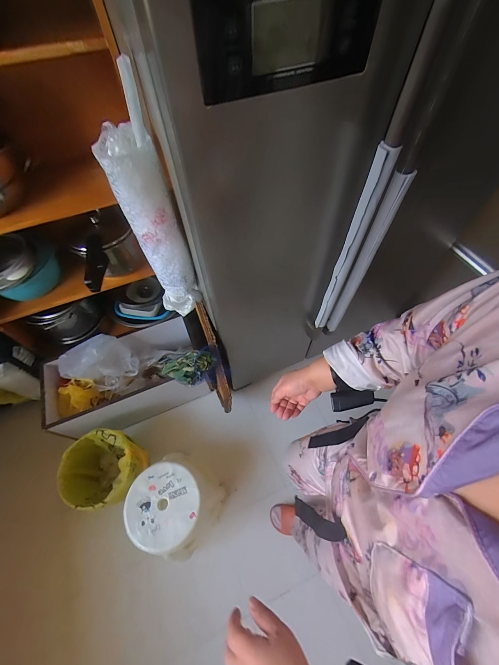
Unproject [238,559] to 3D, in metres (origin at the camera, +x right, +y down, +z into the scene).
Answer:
(-0.044, 0.893, 1.061)

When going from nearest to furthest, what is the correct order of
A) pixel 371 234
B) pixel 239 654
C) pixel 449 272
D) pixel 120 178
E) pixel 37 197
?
pixel 239 654
pixel 120 178
pixel 371 234
pixel 37 197
pixel 449 272

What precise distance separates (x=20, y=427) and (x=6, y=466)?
0.204 meters

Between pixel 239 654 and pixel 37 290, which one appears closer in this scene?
pixel 239 654

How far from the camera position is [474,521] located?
18.3 centimetres

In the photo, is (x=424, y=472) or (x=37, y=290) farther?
(x=37, y=290)

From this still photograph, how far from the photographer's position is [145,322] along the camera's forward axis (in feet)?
4.095

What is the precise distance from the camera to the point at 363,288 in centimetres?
124.3

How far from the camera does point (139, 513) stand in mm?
912

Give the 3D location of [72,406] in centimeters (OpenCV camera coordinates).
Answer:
(-72.6, 30.6, 110.8)

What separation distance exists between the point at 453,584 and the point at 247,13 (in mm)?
583

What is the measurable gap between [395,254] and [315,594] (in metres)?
1.315

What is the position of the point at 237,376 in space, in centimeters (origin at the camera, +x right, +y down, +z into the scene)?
(-5.9, 21.4, 132.3)

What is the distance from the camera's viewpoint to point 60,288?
105.0 centimetres

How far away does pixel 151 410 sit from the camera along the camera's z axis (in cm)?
128.2

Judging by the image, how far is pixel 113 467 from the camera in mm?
1162

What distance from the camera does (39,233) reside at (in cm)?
95.0

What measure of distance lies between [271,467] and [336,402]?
0.884 metres

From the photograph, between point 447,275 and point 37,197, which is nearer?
point 37,197

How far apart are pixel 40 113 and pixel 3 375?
0.932m

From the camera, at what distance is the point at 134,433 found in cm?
122.2

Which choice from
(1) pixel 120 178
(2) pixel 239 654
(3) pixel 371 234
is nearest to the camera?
(2) pixel 239 654

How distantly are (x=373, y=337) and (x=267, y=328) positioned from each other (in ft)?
2.848
